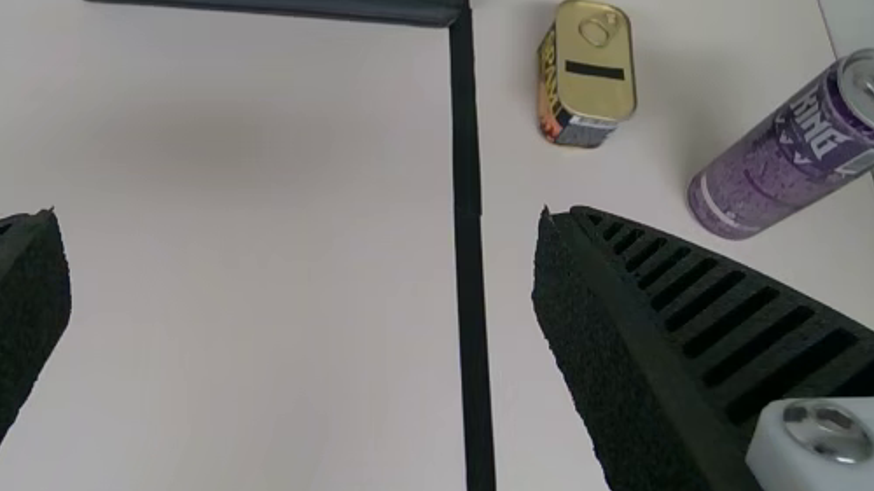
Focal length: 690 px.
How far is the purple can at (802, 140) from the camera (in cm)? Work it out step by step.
Actual span: about 5.7 cm
Opposite edges: (781, 104), (831, 190)
Apparent span = sqrt((831 - 781)^2 + (190 - 104)^2) = 99 px
Distance = focal length * actual span / apparent span = 690 * 5.7 / 99 = 39.7 cm
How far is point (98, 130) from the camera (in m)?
0.482
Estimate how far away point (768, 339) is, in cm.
7.9
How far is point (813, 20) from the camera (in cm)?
57.7
